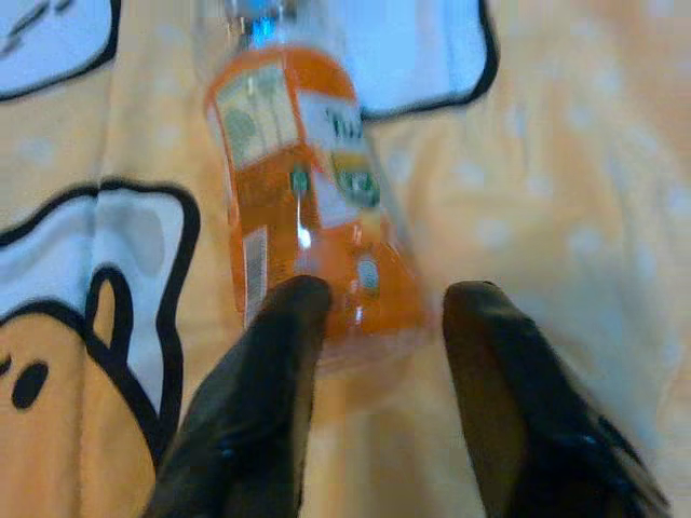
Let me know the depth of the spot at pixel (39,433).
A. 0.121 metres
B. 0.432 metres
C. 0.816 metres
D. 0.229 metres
A.

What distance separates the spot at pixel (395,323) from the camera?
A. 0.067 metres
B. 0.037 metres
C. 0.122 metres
C.

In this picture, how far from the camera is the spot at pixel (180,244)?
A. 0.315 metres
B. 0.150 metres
B.

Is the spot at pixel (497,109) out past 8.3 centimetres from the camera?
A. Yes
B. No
A.

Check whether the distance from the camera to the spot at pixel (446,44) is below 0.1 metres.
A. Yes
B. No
B.

